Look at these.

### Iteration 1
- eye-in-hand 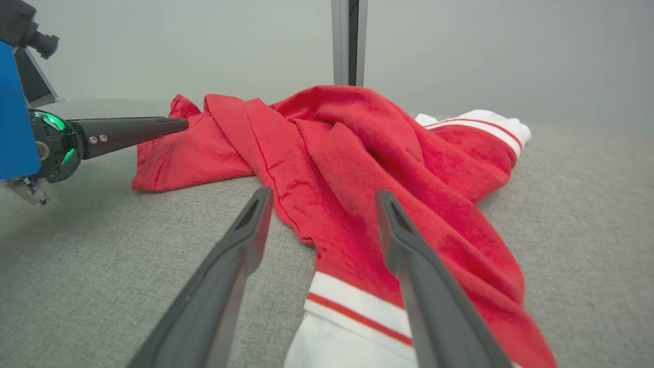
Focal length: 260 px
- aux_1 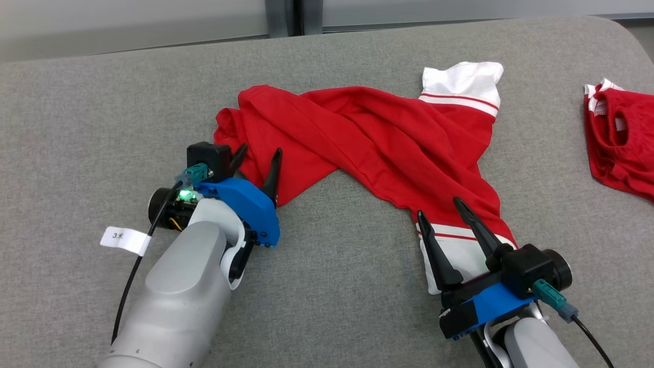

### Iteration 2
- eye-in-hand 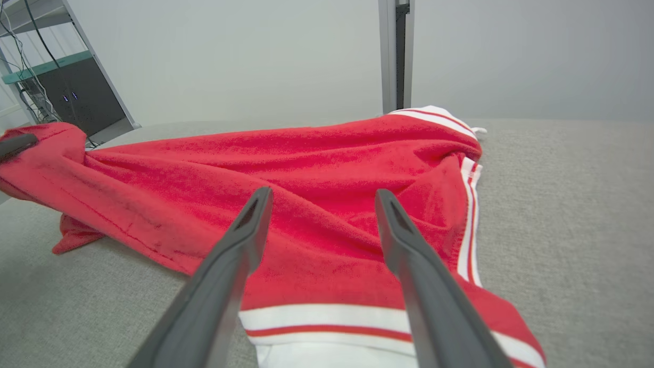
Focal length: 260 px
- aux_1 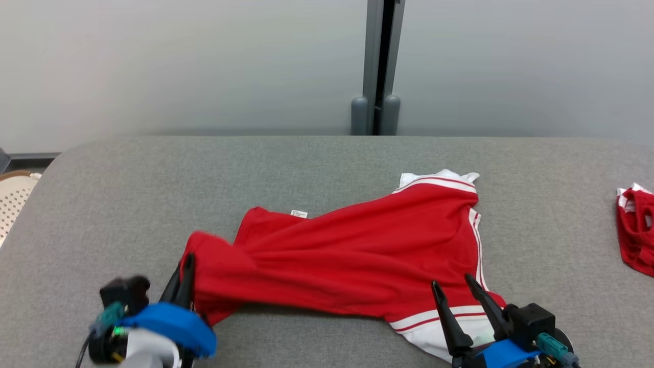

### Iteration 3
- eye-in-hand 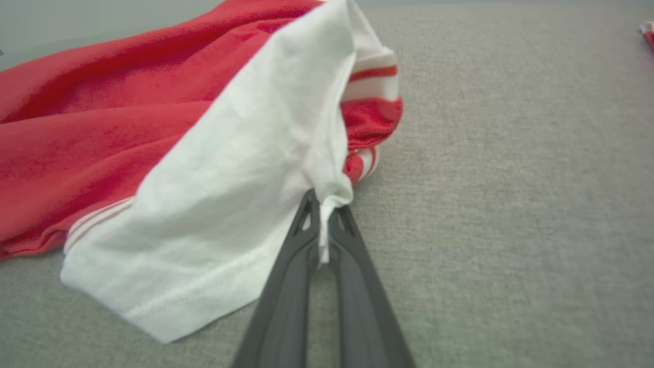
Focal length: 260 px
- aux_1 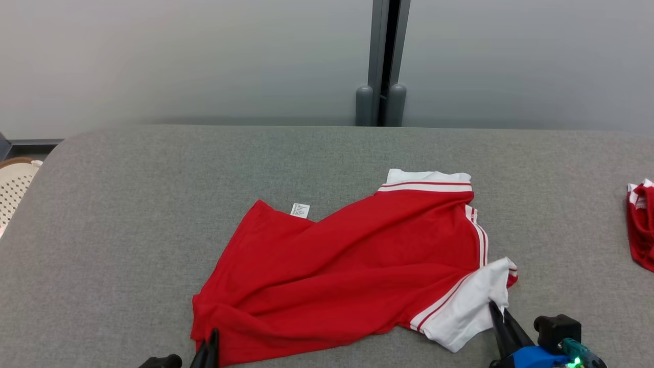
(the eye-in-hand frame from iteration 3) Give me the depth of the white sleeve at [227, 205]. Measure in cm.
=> Approximately 9.0 cm.
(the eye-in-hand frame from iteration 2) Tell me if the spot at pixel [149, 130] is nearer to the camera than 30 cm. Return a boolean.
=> false
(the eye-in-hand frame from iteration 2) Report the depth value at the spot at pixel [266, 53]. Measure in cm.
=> Around 68.4 cm.
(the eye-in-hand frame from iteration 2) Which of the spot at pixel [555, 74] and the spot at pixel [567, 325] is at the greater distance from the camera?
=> The spot at pixel [555, 74] is deeper.
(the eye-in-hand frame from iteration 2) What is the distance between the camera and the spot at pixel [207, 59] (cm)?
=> It's 74.1 cm away.
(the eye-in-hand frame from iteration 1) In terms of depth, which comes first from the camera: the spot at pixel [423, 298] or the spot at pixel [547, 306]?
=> It looks like the spot at pixel [423, 298] is nearer.
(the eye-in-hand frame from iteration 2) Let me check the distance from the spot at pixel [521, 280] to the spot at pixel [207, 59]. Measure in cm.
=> That's roughly 85.5 cm.
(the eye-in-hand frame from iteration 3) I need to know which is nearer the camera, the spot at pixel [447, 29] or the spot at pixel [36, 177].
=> It's the spot at pixel [36, 177].
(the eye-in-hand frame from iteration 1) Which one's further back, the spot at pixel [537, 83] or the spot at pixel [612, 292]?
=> The spot at pixel [537, 83] is farther.
